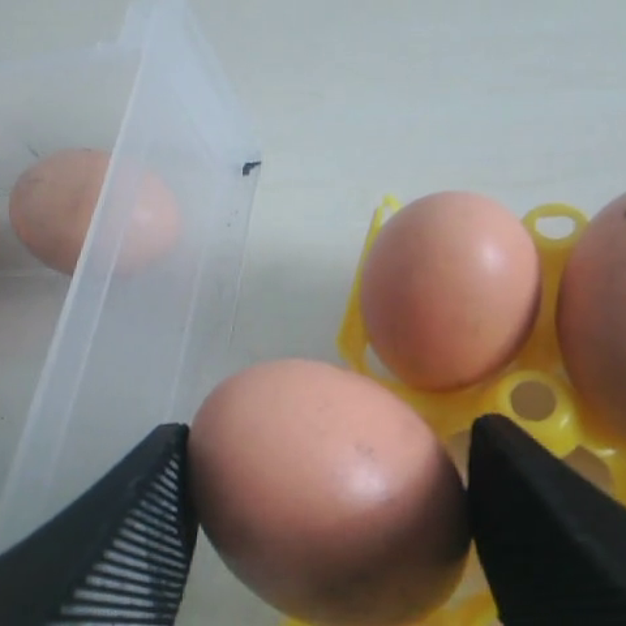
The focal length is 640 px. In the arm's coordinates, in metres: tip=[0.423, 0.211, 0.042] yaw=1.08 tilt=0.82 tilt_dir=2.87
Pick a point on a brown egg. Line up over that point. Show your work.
Brown egg: at (325, 501)
Going straight down, the gripper lands at: (330, 468)
Error right in the picture ≈ 0.003 m
Error up in the picture ≈ -0.008 m
Picture right, in the arm's axes = (cos(yaw), sin(yaw)) = (cos(1.08), sin(1.08)) = (0.471, 0.882)
Picture up, in the arm's axes = (-sin(yaw), cos(yaw)) = (-0.882, 0.471)
Move = error right * picture right + error up * picture up = 0.003 * (0.471, 0.882) + (-0.008) * (-0.882, 0.471) = (0.008, -0.001) m
Goal = tip + move = (0.423, 0.211) + (0.008, -0.001) = (0.431, 0.210) m
Length of the move = sqrt(0.008^2 + (-0.001)^2) = 0.008 m
Lined up already (within 0.02 m)? 0.008 < 0.02, so yes
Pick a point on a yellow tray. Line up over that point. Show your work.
Yellow tray: at (536, 398)
Going straight down, the gripper lands at: (330, 468)
Error right in the picture ≈ 0.040 m
Error up in the picture ≈ 0.018 m
Picture right, in the arm's axes = (cos(yaw), sin(yaw)) = (cos(1.08), sin(1.08)) = (0.471, 0.882)
Picture up, in the arm's axes = (-sin(yaw), cos(yaw)) = (-0.882, 0.471)
Move = error right * picture right + error up * picture up = 0.040 * (0.471, 0.882) + 0.018 * (-0.882, 0.471) = (0.003, 0.044) m
Goal = tip + move = (0.423, 0.211) + (0.003, 0.044) = (0.426, 0.255) m
Length of the move = sqrt(0.003^2 + 0.044^2) = 0.044 m
Lined up already (within 0.02 m)? 0.044 >= 0.02, so no
